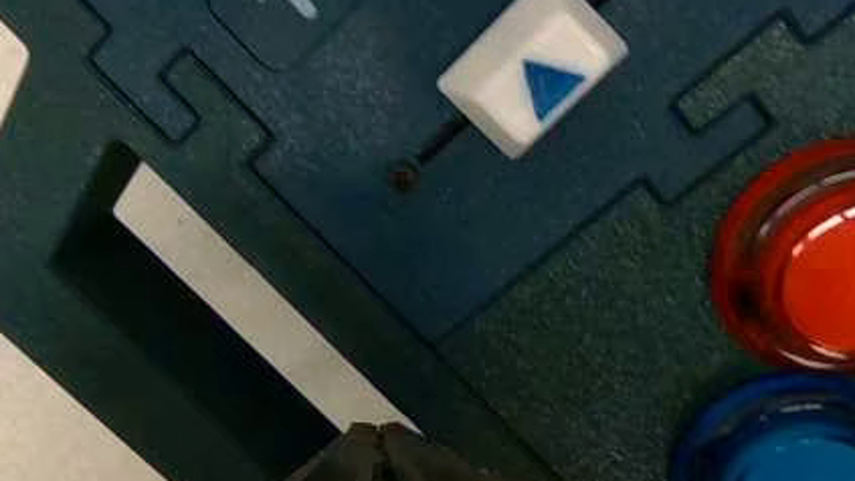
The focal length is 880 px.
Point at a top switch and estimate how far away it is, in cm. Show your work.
Location: (546, 49)
Opposite edges: (473, 124), (591, 7)
Apparent size = sqrt((591 - 473)^2 + (124 - 7)^2) = 166 px
Physical size ≈ 1.8 cm
Distance from the camera = focal length * physical size / apparent size = 880 * 1.8 / 166 = 9.5 cm
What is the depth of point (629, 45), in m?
0.108
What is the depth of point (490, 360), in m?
0.126
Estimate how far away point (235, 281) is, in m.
0.221
